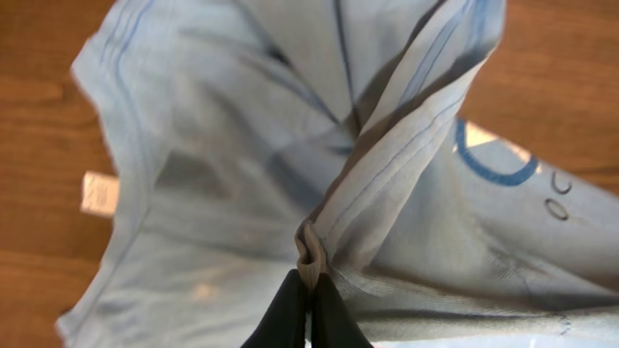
the camera and the spot at pixel column 559, row 92 less than 0.1 meters apart?
no

Given 0.3 meters, is the spot at pixel column 405, row 67 nearer the camera than that?
yes

In three-dimensional space, how far apart are the spot at pixel column 405, row 67 and the spot at pixel column 591, row 233? Answer in a sentence.
The 3D distance between the spot at pixel column 405, row 67 and the spot at pixel column 591, row 233 comes to 0.161 meters.

Quick one: depth of the spot at pixel column 449, row 55? Answer in a sentence.
In camera coordinates, the spot at pixel column 449, row 55 has a depth of 0.176 meters.

